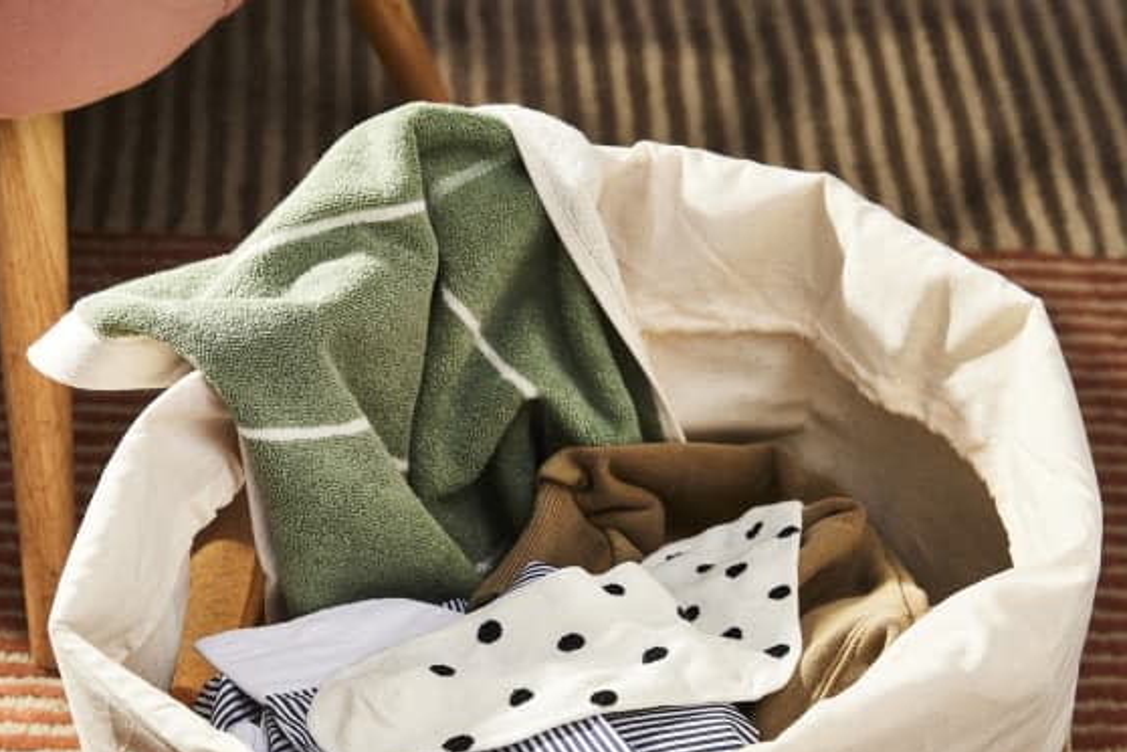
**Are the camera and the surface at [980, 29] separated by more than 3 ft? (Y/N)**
Y

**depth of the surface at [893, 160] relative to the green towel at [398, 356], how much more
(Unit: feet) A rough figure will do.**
2

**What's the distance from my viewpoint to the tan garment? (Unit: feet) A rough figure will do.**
4

